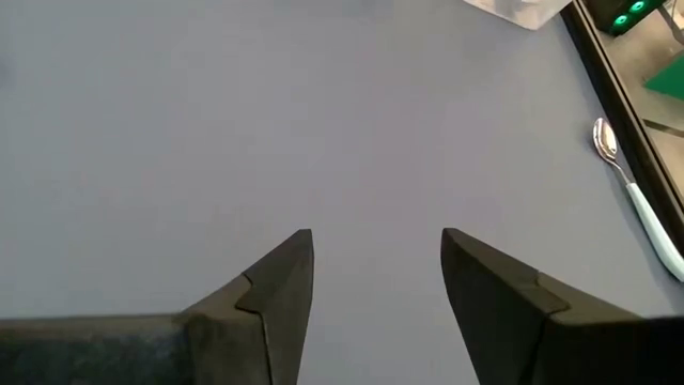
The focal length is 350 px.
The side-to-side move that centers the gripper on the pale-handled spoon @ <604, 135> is 24.6 centimeters to the right.
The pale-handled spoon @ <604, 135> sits 33.6 centimeters from the camera.
